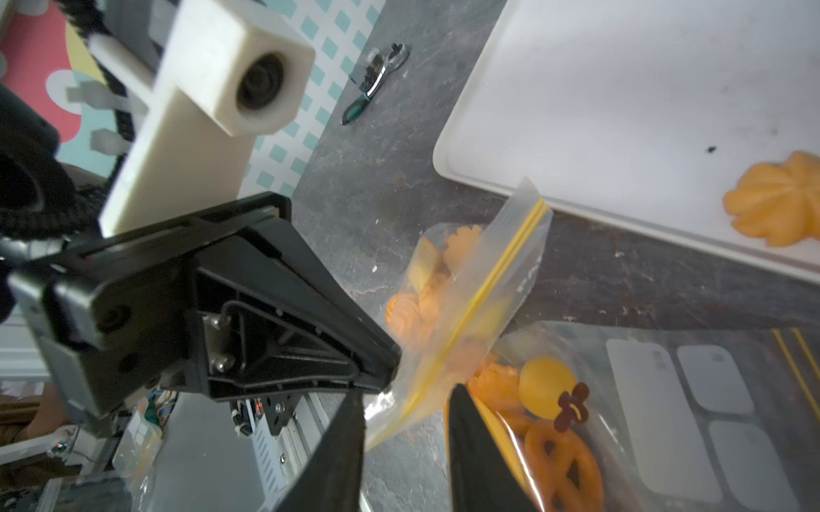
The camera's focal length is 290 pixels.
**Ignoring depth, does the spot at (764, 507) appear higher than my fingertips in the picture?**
no

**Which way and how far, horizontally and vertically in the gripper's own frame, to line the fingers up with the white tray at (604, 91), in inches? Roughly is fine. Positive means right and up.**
(6, 4)

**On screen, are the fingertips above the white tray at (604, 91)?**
no

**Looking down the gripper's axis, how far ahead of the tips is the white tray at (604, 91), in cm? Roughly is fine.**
18

